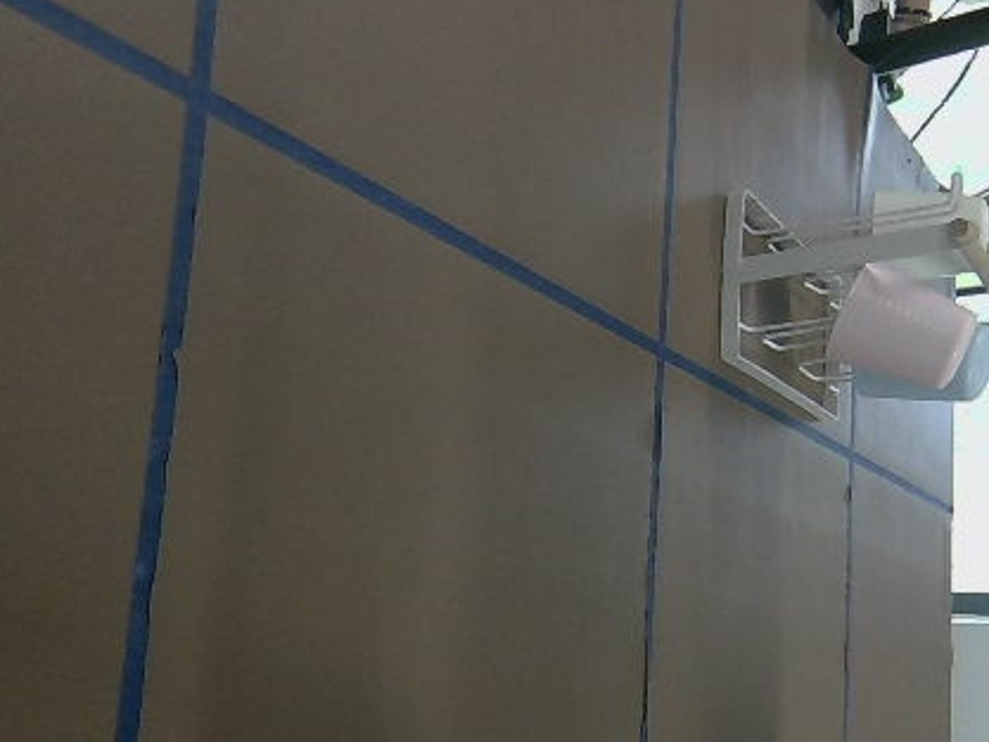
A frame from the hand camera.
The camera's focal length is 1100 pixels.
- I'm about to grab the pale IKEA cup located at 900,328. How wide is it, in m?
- 0.089 metres
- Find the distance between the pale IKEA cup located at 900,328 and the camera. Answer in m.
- 0.763 metres
